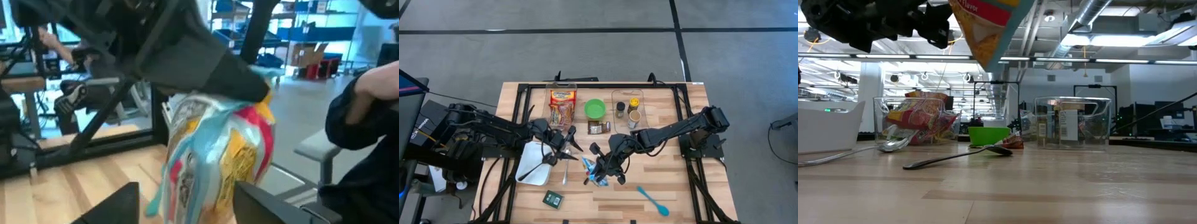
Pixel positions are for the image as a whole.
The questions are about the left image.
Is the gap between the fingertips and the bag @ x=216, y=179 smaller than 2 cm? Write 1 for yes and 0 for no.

0

